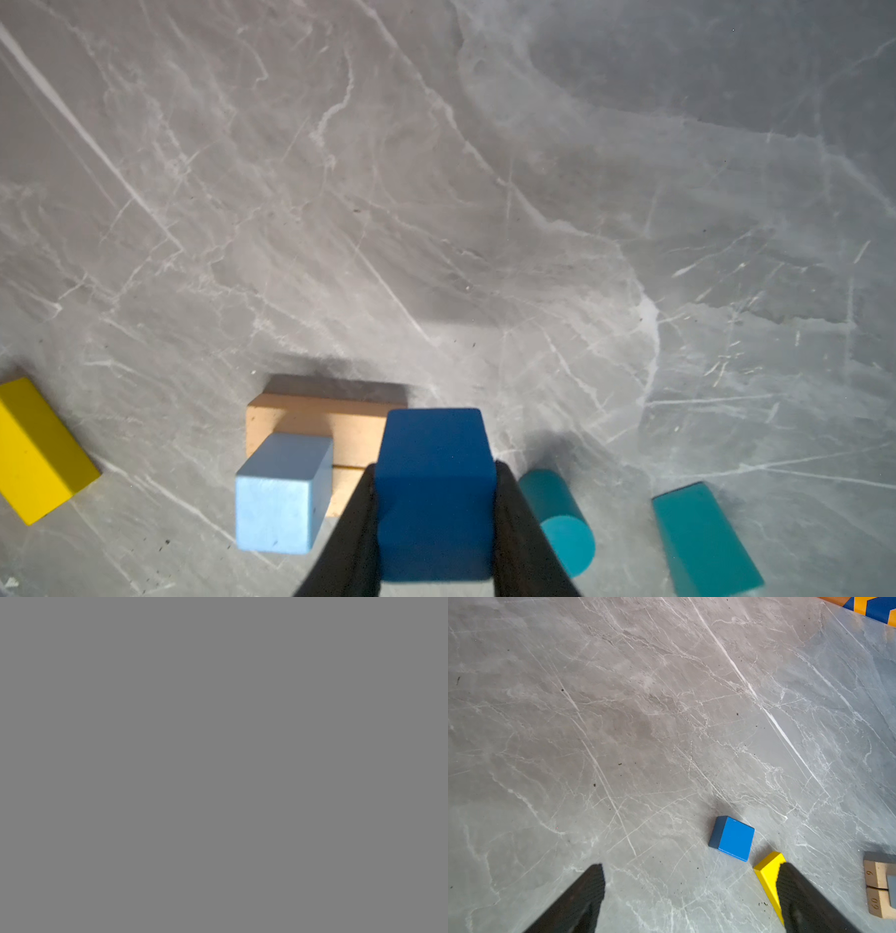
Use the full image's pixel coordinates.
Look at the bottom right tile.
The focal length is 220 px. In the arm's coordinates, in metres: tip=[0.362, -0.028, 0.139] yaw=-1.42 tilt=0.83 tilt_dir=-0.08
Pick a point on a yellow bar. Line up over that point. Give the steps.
Yellow bar: pixel (767, 872)
Spot straight below the gripper: (658, 853)
Gap right in the picture ≈ 0.106 m
Gap up in the picture ≈ -0.019 m
Picture right, in the arm's axes = (cos(yaw), sin(yaw)) = (cos(-1.42), sin(-1.42)) = (0.150, -0.989)
Picture up, in the arm's axes = (-sin(yaw), cos(yaw)) = (0.989, 0.150)
Move = gap right × picture right + gap up × picture up = 0.106 × (0.150, -0.989) + (-0.019) × (0.989, 0.150) = (-0.003, -0.108) m
Target = tip + move = (0.362, -0.028) + (-0.003, -0.108) = (0.359, -0.136) m
Length of the move = √((-0.003)² + (-0.108)²) = 0.108 m
Lined up to begin with (within 0.02 m)? 0.108 ≥ 0.02, so no
